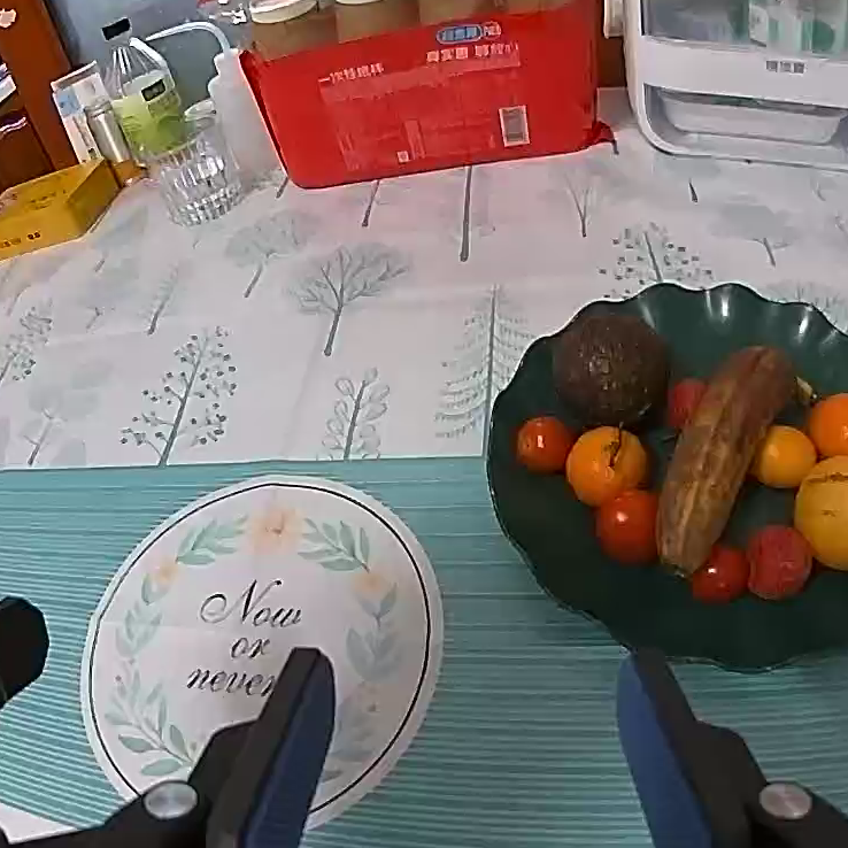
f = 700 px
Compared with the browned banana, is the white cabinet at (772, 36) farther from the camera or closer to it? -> farther
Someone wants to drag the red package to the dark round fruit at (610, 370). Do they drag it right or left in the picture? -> right
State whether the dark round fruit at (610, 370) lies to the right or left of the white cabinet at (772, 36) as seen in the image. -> left
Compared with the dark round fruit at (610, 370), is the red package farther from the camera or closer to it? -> farther
